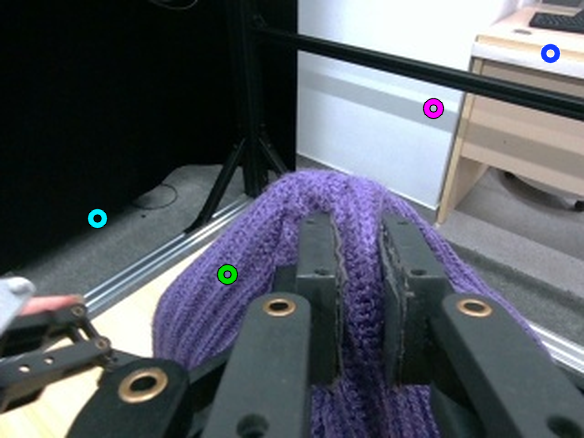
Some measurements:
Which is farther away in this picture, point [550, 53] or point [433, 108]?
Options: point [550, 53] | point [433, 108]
point [433, 108]
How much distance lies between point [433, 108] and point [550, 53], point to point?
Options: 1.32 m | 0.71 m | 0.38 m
0.38 m
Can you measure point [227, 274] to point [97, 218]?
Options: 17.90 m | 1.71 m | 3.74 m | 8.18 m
1.71 m
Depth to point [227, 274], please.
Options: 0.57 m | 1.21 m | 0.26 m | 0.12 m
0.12 m
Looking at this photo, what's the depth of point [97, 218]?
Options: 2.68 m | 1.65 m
1.65 m
